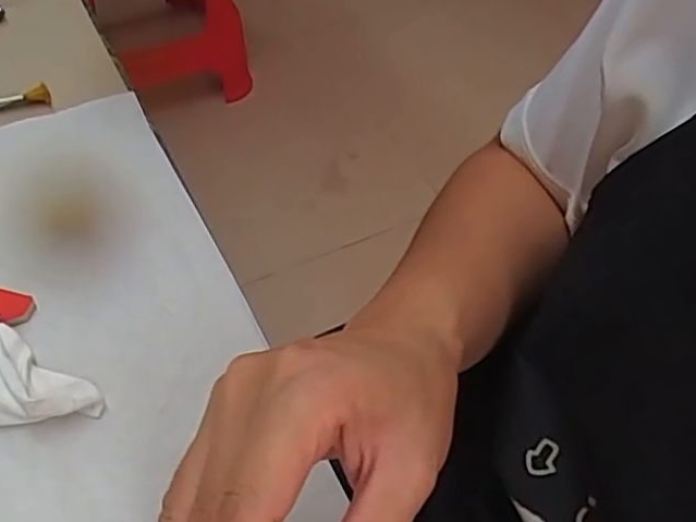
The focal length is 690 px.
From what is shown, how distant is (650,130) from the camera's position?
0.898 ft

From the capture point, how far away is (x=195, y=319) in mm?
317

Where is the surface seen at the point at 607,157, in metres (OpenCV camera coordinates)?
(0.100, -0.040, 0.291)

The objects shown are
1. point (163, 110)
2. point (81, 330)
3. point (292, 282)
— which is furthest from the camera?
point (163, 110)

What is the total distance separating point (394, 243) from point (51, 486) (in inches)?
41.71

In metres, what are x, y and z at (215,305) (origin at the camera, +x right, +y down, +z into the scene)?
(-0.064, 0.021, 0.322)

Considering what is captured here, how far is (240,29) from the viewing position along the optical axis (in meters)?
1.41

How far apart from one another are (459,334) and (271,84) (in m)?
1.41

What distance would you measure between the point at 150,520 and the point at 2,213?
0.621 ft

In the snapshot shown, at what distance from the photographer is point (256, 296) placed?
1.19 m

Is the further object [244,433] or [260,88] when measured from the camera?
[260,88]

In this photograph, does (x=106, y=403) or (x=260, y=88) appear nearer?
(x=106, y=403)

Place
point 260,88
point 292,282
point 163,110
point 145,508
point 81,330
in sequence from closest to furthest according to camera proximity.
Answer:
1. point 145,508
2. point 81,330
3. point 292,282
4. point 163,110
5. point 260,88

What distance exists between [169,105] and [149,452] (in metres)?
1.23

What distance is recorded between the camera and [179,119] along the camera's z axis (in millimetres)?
1444

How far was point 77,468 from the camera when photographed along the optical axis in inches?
10.79

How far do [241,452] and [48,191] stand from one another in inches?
9.87

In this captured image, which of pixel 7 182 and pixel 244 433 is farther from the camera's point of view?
pixel 7 182

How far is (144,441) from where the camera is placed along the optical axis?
0.935 ft

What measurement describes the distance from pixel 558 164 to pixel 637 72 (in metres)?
0.08

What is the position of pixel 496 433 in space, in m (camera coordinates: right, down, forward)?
(0.058, 0.069, 0.283)

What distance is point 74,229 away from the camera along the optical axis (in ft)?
1.13

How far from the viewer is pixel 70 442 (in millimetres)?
279
